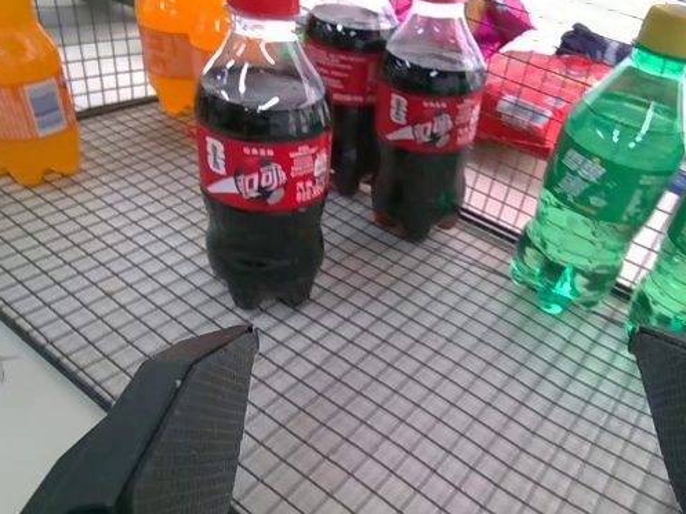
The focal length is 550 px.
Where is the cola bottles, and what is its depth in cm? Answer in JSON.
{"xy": [264, 157], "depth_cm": 23.5}
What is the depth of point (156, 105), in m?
0.472
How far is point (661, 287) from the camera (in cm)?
27.7
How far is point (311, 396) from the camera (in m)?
0.255
